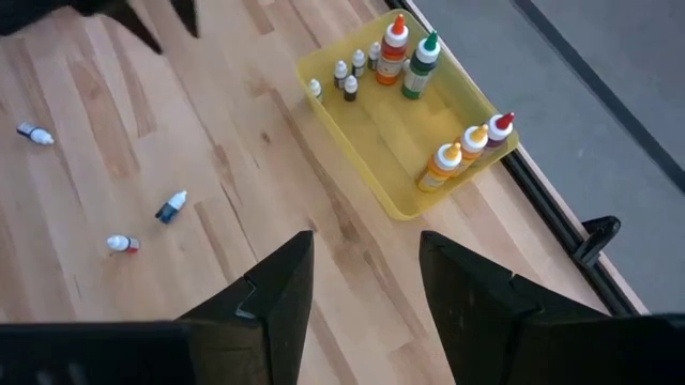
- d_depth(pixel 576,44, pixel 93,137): 112.7 cm
